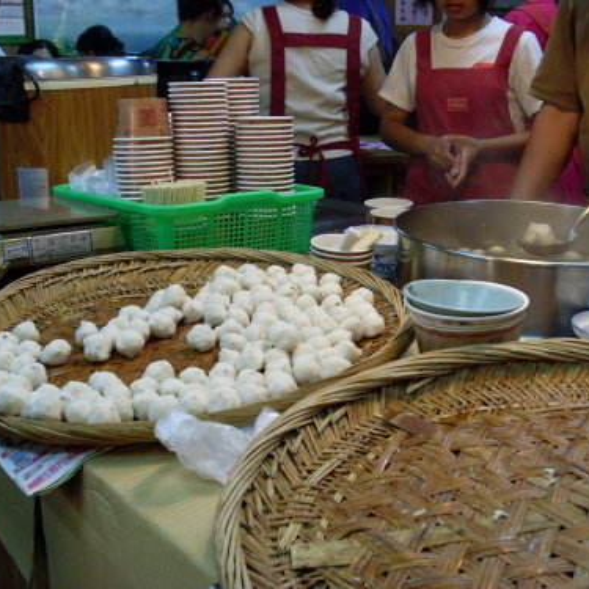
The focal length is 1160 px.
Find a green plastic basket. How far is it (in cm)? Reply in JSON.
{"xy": [212, 219], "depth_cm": 234.2}
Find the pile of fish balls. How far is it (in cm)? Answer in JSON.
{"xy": [220, 314], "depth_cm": 194.9}
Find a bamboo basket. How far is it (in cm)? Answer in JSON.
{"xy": [137, 286], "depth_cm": 213.1}
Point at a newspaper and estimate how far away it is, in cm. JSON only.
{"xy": [36, 460], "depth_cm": 162.3}
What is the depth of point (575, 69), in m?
2.58
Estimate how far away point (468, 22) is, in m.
3.21
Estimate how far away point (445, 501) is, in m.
1.38
